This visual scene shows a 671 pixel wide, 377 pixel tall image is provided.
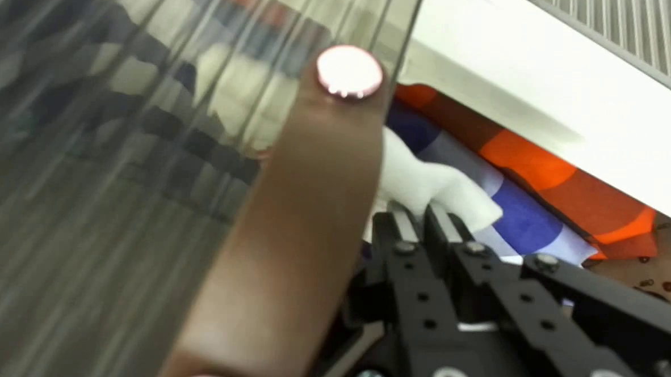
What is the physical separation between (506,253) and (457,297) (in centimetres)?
11.8

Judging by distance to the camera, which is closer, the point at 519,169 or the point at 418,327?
the point at 418,327

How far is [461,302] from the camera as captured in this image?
12.6 centimetres

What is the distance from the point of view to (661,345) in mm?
97

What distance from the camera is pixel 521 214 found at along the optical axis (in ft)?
0.753

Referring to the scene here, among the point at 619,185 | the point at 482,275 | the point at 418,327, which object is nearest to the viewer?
the point at 418,327

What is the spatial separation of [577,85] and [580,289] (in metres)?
0.124

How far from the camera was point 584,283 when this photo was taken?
0.111 metres

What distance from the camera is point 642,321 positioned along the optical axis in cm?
9.9

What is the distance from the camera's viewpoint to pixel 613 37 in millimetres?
224

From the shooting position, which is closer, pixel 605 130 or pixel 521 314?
pixel 521 314

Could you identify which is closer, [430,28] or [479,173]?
[430,28]

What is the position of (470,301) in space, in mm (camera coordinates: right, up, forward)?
(37, -31, 116)

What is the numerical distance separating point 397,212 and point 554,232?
12.2 centimetres

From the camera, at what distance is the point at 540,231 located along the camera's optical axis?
9.04 inches

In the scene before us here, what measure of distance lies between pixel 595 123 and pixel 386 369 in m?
0.167

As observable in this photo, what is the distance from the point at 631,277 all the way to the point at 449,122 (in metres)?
0.141

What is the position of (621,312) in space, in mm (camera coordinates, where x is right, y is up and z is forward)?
(70, -30, 102)

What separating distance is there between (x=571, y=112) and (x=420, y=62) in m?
0.075

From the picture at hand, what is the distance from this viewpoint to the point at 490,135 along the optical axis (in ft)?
0.722

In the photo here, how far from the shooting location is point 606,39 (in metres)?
0.221

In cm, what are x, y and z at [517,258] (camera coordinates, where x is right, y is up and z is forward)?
(10.0, -3.8, 22.9)

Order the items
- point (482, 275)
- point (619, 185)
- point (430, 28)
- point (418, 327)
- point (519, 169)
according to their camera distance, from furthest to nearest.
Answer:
point (519, 169)
point (619, 185)
point (430, 28)
point (482, 275)
point (418, 327)
